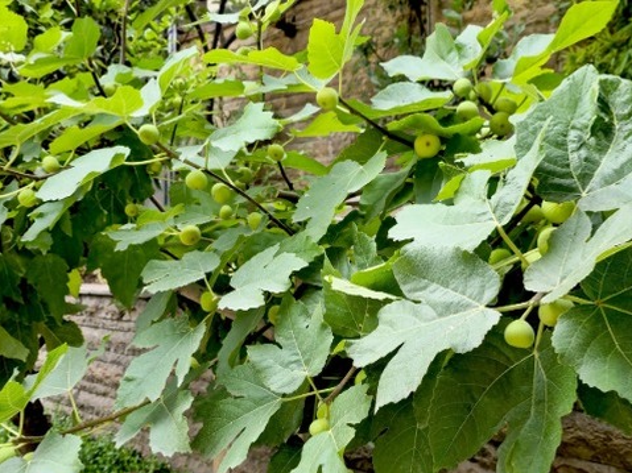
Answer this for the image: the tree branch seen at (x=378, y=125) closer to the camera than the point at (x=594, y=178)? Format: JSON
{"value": false}

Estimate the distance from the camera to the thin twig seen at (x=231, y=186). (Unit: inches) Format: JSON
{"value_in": 45.3}

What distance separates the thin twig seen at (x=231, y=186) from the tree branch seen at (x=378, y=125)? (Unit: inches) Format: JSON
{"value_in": 8.6}

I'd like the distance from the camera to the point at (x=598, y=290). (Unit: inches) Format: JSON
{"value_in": 33.2}

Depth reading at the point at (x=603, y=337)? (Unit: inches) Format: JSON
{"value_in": 32.9}

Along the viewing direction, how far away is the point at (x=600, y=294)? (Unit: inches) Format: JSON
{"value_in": 33.2}

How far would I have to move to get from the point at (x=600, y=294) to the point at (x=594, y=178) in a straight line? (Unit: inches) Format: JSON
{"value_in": 4.6}

